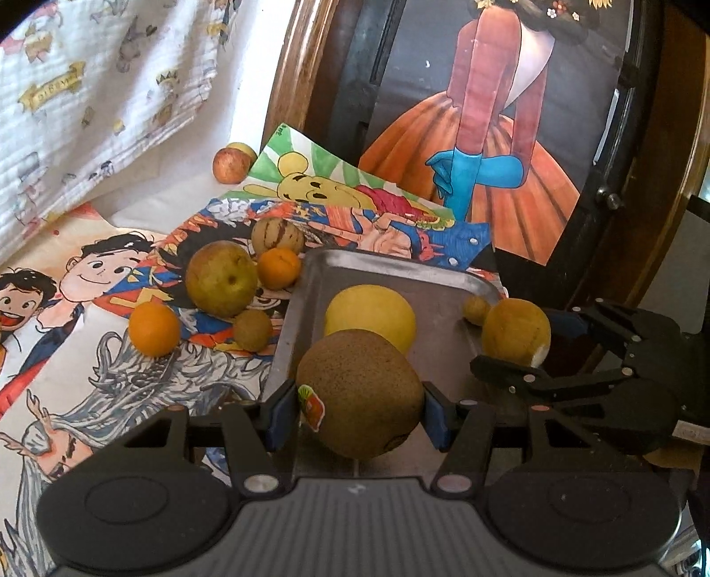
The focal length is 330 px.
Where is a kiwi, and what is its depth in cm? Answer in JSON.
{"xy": [368, 391], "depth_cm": 12.0}
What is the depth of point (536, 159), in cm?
69.2
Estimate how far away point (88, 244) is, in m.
0.245
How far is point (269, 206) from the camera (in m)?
0.393
